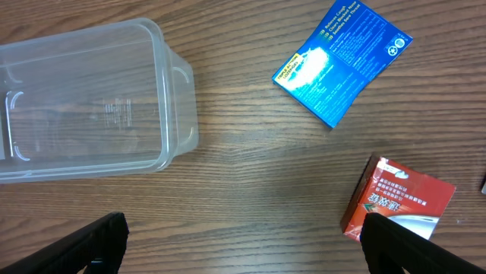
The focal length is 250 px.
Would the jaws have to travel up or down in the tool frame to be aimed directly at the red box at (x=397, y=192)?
down
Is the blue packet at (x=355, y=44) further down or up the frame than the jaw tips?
Up.
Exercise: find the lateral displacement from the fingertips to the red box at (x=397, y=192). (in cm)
14.6 right
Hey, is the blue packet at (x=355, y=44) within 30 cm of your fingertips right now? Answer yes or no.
Yes.
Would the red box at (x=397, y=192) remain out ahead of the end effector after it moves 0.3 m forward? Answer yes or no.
No.
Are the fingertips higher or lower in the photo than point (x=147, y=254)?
Higher.
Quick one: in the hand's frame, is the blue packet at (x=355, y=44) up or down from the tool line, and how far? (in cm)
5.3 up
